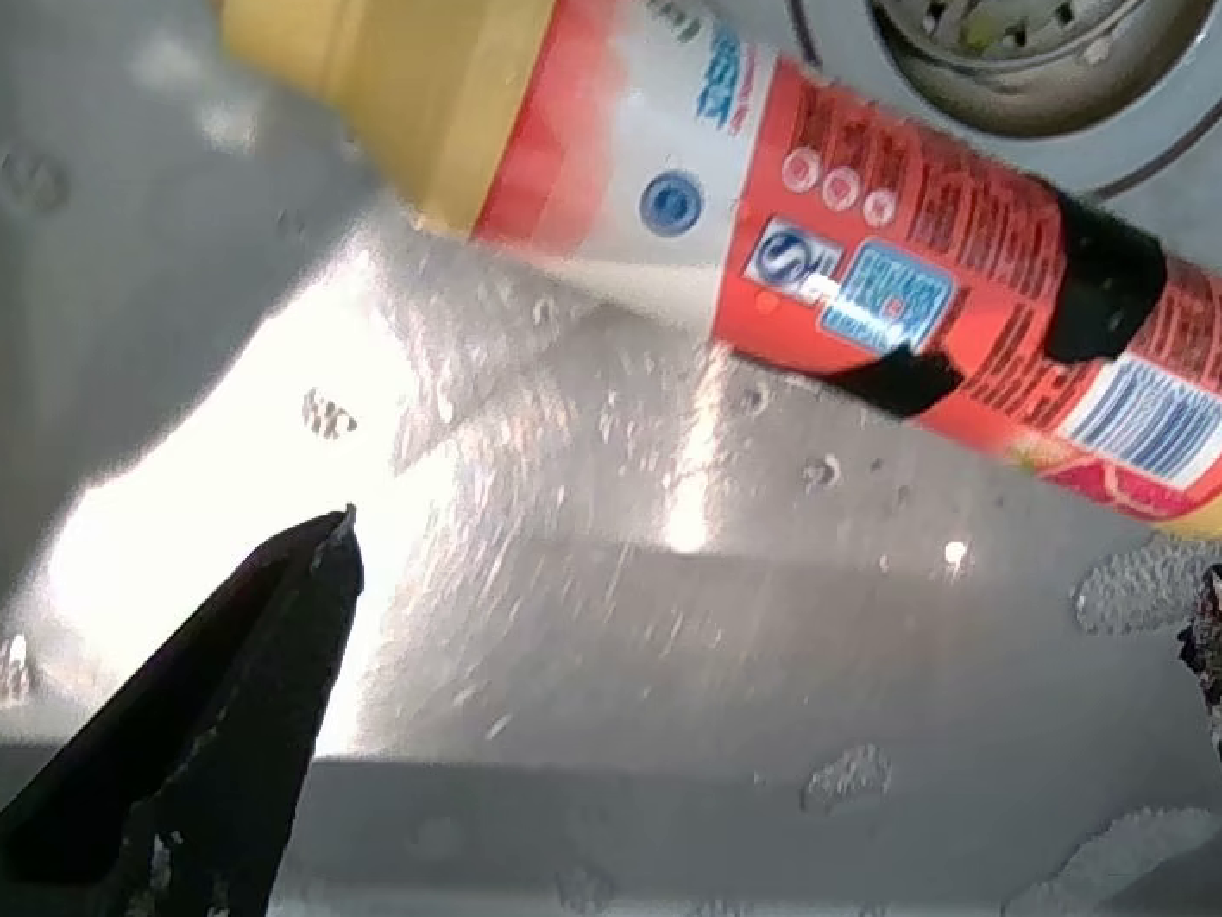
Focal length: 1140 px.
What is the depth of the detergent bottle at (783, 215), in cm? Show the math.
Physical size ≈ 4.9 cm
Opposite edges: (728, 347), (837, 86)
Size in pixels = sqrt((837 - 728)^2 + (347 - 86)^2) = 283 px
Distance from the camera = focal length * physical size / size in pixels = 1140 * 4.9 / 283 = 19.7 cm
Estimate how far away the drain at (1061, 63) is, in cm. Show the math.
Physical size ≈ 6.8 cm
Opposite edges: (893, 63), (1176, 63)
Size in pixels = 1176 - 893 = 283 px
Distance from the camera = focal length * physical size / size in pixels = 1140 * 6.8 / 283 = 27.4 cm
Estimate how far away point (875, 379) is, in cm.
21.9
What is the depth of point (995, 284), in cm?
20.8
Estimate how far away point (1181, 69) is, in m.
0.264
